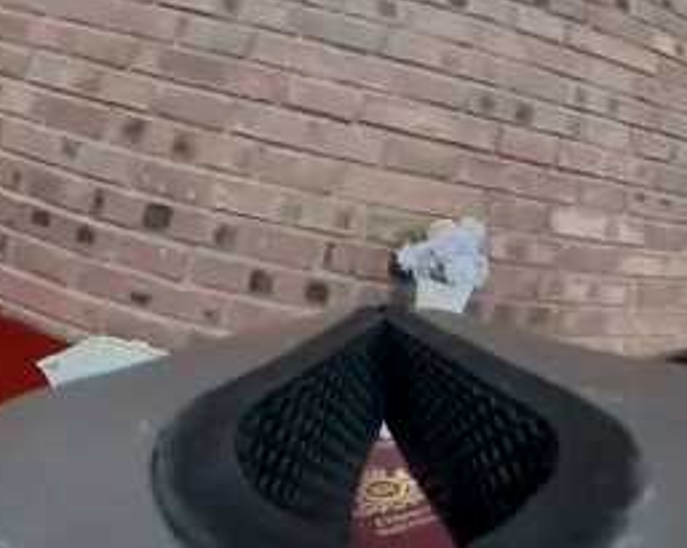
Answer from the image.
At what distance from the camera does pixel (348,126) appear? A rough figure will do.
582 mm
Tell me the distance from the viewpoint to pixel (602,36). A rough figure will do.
586 mm
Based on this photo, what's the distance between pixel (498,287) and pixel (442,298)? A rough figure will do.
180 mm
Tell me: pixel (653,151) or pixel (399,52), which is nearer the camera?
pixel (399,52)
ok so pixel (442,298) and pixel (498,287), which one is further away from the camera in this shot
pixel (498,287)
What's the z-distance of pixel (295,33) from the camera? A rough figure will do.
539 mm
